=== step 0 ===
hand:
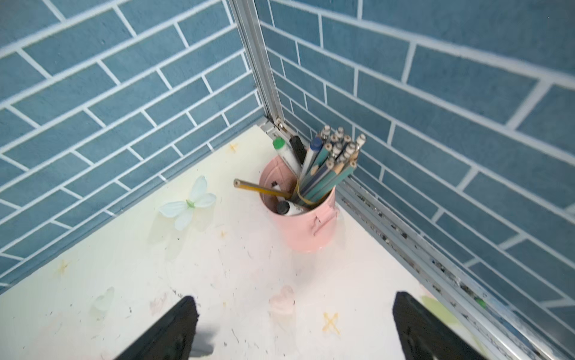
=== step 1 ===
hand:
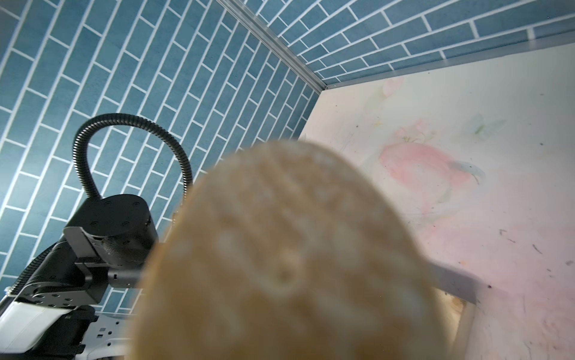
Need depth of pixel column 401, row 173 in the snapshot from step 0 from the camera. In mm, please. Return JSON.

{"estimate_mm": 279}

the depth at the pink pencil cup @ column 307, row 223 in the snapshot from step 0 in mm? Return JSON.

{"estimate_mm": 231}

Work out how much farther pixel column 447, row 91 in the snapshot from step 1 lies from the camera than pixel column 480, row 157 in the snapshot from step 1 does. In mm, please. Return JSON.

{"estimate_mm": 76}

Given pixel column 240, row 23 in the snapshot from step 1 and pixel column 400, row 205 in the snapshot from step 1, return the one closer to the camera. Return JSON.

{"estimate": "pixel column 400, row 205 in the snapshot from step 1"}

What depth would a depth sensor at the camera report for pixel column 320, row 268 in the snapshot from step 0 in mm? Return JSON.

{"estimate_mm": 300}

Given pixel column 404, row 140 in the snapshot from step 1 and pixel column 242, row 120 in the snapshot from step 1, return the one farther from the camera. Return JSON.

{"estimate": "pixel column 242, row 120 in the snapshot from step 1"}

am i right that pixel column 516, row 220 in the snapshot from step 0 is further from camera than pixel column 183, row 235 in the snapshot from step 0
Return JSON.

{"estimate": false}

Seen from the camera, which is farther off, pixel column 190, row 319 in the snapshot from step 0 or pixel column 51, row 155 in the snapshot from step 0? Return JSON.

{"estimate": "pixel column 51, row 155 in the snapshot from step 0"}

